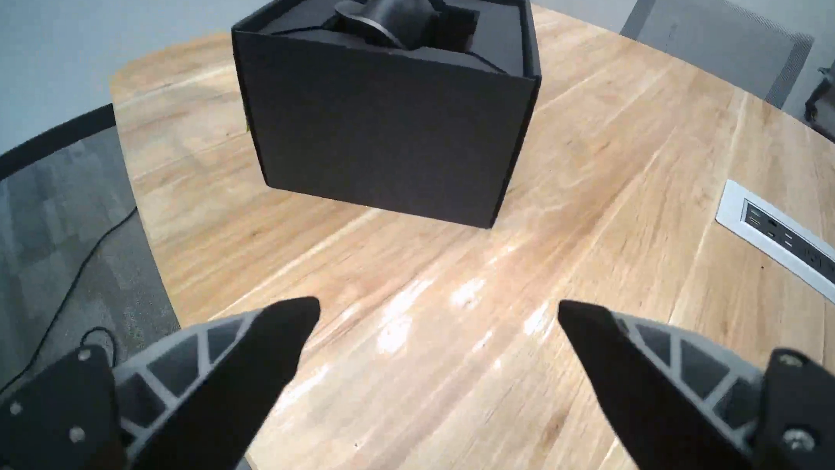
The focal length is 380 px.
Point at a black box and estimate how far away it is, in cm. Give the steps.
Position in the image: (414, 132)
Endpoints: (235, 62), (530, 117)
Span in the image = √((530 - 235)² + (117 - 62)²) = 300 px
True span ≈ 22.2 cm
Distance = focal length · true span / span in the image = 380 · 22.2 / 300 = 28.1 cm
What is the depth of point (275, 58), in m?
0.260
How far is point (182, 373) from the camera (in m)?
0.068
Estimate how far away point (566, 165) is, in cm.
44.8
